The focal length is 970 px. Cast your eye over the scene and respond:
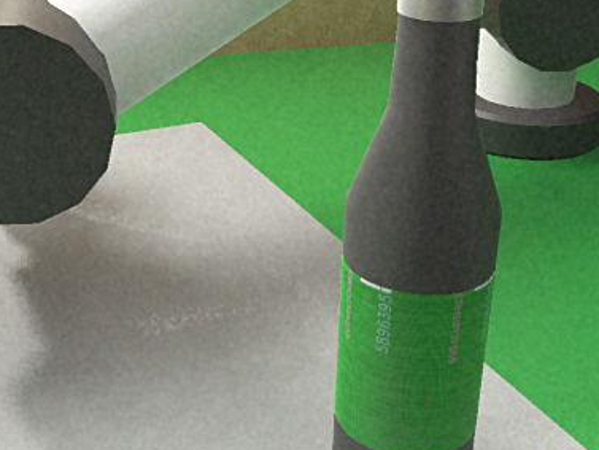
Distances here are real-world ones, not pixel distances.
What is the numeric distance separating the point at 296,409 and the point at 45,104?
19.4 centimetres

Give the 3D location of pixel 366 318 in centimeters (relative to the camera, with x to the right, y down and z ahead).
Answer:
(2.5, 3.6, 37.9)

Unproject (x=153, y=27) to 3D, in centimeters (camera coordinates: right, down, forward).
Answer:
(-7.9, -10.6, 51.7)

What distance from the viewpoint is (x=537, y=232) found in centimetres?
67.3

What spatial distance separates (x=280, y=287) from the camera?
0.594m

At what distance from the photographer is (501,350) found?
0.543 meters

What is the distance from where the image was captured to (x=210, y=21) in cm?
54.3

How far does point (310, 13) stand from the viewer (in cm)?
104.5

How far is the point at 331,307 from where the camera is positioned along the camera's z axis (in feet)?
1.886

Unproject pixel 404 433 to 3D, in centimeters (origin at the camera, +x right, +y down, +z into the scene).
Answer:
(4.1, 8.2, 39.2)

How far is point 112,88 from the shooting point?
1.627 feet

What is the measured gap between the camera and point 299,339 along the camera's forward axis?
0.544 m

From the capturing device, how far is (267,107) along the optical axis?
88.6 centimetres
